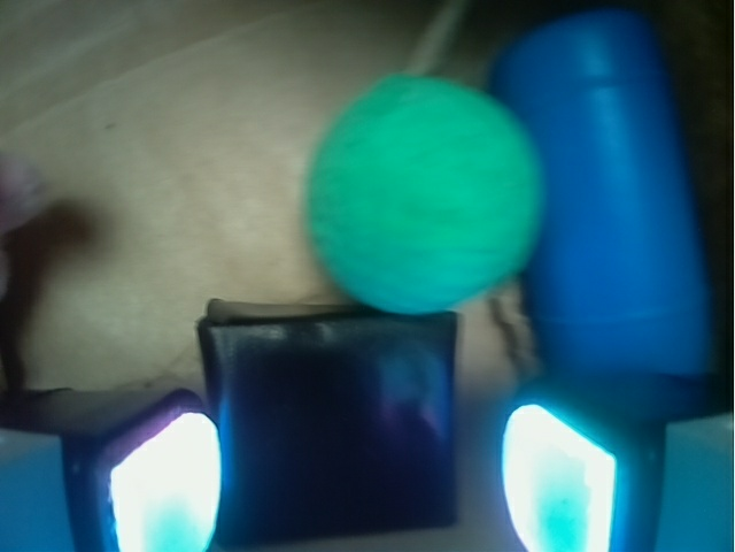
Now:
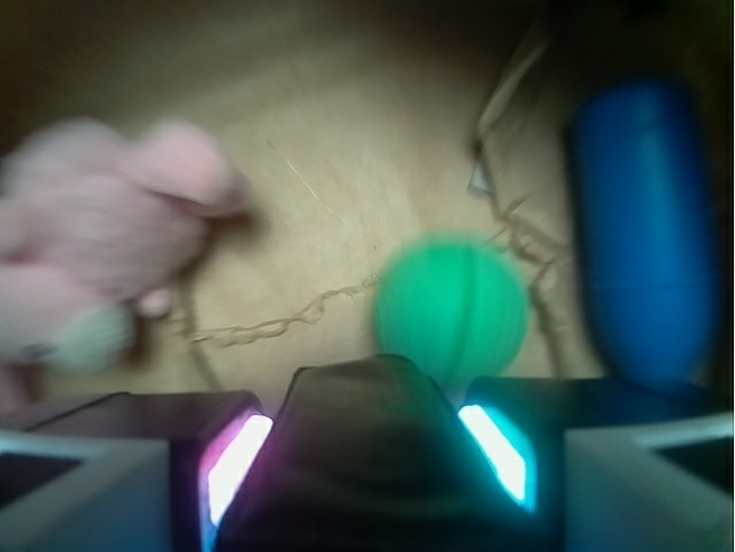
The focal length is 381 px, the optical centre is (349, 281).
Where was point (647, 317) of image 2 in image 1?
[610, 331]
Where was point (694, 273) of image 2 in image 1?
[675, 256]
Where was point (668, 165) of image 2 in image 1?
[626, 92]
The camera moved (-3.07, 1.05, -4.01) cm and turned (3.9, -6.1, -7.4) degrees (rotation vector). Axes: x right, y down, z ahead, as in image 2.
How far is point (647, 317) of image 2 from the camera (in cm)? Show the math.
Same point in image 1: (610, 331)
Lens distortion: too large to triangulate
Depth ≈ 10.3 cm
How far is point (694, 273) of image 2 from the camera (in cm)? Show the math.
Same point in image 1: (675, 256)
Lens distortion: too large to triangulate
Depth ≈ 10.0 cm
